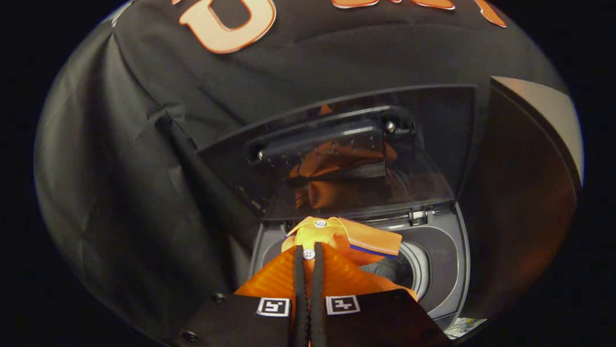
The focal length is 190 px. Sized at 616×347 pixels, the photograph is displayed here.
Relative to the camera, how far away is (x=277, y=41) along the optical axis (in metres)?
0.379

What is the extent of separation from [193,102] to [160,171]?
311 mm

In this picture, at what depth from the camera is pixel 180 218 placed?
562 mm

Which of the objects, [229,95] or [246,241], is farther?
[246,241]

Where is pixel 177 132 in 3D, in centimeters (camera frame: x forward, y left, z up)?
(54.1, 47.7, 16.4)

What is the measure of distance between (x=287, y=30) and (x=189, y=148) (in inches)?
22.49

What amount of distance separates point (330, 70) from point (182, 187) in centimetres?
68.1

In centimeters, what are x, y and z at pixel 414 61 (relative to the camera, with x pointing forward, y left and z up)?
(36.1, -30.1, 35.8)

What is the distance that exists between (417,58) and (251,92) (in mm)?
533

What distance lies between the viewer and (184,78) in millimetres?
474

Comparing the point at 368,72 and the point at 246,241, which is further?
the point at 246,241

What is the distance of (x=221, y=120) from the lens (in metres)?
0.628

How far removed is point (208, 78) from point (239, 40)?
202mm

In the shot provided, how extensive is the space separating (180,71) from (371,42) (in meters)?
0.642

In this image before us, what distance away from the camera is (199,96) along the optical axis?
0.541m

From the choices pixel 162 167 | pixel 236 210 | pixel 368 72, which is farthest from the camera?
pixel 236 210

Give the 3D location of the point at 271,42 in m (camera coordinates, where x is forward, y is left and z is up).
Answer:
(0.382, 0.103, 0.414)

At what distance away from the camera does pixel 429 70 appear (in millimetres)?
370

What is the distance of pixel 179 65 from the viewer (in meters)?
0.431

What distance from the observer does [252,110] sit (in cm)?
59.8

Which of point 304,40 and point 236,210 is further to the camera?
point 236,210

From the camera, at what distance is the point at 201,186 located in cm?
67.8

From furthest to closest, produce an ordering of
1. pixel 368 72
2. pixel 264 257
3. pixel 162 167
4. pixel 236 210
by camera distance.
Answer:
pixel 236 210 → pixel 162 167 → pixel 368 72 → pixel 264 257
